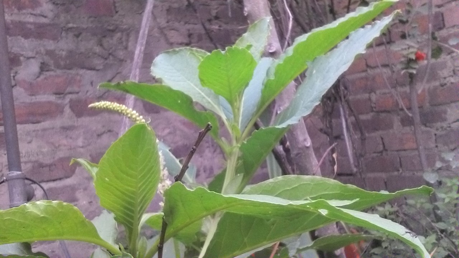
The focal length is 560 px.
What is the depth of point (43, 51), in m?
1.914
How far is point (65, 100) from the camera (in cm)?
197.5
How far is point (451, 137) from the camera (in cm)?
227.5
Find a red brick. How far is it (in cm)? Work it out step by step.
Pixel: (52, 84)
Edge pixels: (18, 85), (80, 82)
Size in pixels = √((80 - 18)² + (85 - 82)²) = 62 px
True size ≈ 22.0 cm
Depth = focal length × true size / size in pixels = 560 × 22.0 / 62 = 198.7 cm
